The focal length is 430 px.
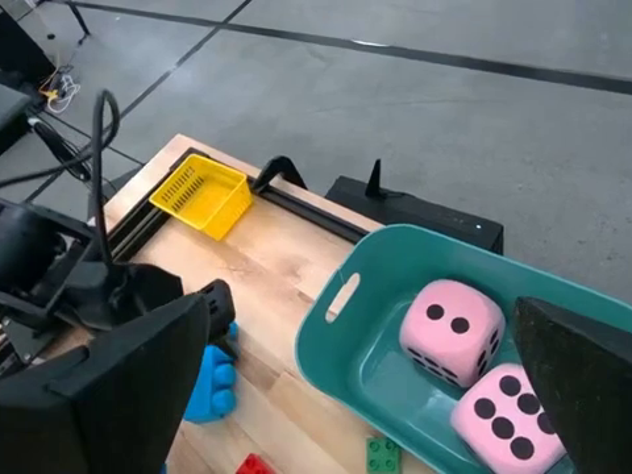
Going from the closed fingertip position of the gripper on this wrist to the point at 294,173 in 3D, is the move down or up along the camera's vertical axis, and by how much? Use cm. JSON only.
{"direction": "up", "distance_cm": 12.7}

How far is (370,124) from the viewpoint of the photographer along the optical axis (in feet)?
6.748

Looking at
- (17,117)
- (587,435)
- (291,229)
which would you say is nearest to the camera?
(587,435)

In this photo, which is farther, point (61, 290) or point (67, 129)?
point (67, 129)

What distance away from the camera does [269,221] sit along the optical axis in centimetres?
68.3

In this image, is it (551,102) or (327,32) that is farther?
(327,32)

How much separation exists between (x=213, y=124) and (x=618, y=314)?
7.948ft

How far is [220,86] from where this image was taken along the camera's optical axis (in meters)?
2.719

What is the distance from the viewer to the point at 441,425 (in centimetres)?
43.2

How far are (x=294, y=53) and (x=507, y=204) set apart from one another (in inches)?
67.62

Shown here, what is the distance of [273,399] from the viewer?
20.17 inches

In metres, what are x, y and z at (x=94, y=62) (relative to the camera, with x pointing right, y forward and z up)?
(-1.869, 3.611, 1.471)

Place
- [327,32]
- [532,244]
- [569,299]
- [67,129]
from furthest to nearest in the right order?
1. [67,129]
2. [327,32]
3. [532,244]
4. [569,299]

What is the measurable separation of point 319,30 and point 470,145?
57.55 inches

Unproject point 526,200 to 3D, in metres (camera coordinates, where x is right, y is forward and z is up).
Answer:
(0.769, 1.546, 0.132)

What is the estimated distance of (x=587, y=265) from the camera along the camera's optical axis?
1.343 meters

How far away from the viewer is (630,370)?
2.75 inches

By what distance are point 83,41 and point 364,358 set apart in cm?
458.5

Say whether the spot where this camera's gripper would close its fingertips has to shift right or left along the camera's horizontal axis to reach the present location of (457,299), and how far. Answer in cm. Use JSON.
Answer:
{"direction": "right", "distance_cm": 12.7}

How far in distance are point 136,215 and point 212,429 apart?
43.2 centimetres

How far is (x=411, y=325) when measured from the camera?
422mm

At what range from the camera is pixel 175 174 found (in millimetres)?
743

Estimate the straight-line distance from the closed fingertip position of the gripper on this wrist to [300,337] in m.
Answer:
0.312

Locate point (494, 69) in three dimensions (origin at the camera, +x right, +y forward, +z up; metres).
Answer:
(0.841, 1.990, 0.790)

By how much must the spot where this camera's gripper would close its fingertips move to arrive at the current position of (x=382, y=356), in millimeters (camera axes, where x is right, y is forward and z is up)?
(65, 385, -119)

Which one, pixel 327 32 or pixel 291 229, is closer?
pixel 291 229

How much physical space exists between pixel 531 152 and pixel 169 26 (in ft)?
10.186
